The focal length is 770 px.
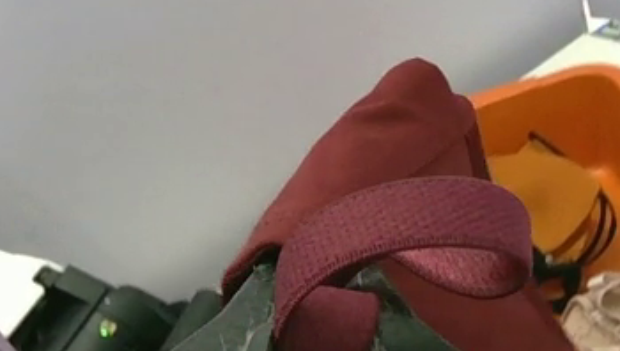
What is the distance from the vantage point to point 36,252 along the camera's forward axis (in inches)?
31.00

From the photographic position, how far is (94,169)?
2.572 ft

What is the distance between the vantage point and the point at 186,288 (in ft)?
2.89

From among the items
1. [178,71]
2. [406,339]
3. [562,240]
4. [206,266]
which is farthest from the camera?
[206,266]

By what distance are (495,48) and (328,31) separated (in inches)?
9.52

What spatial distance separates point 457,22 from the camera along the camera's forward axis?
924mm

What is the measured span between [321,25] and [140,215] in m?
0.28

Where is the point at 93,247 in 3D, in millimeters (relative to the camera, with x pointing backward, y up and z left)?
(-812, -75, 226)

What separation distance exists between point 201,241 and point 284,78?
204 millimetres

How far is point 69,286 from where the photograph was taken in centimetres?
38.5

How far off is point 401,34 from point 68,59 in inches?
14.74

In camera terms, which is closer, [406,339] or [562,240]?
[406,339]

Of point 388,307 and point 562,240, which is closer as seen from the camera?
point 388,307

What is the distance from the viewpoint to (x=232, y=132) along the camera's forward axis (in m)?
0.84

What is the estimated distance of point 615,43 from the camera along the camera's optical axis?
92.6cm

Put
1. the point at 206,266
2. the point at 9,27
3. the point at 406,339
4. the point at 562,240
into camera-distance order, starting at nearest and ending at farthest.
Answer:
1. the point at 406,339
2. the point at 562,240
3. the point at 9,27
4. the point at 206,266

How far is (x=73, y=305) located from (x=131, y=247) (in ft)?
1.48

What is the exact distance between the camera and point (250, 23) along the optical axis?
80.5 centimetres

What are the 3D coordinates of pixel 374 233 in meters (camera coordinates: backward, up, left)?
(-0.114, -0.008, -0.010)

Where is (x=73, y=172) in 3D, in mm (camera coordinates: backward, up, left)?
(-775, 3, 235)

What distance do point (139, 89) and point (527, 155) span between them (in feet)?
1.26

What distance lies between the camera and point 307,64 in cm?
85.2
